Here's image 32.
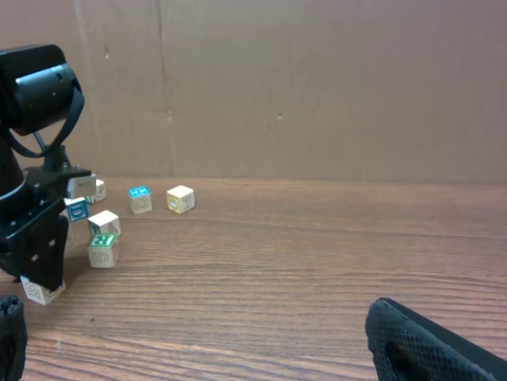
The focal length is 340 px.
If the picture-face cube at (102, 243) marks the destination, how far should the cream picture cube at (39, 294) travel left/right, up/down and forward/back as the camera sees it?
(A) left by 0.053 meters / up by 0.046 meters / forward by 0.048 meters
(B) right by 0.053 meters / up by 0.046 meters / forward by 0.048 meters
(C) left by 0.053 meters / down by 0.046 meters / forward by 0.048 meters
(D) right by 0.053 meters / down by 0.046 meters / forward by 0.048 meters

B

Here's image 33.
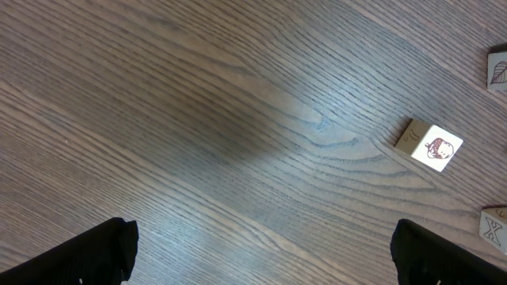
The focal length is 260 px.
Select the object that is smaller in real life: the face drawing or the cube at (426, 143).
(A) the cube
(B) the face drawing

B

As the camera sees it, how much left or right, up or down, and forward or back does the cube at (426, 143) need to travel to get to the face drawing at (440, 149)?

right by 0.012 meters / down by 0.006 meters / forward by 0.000 meters

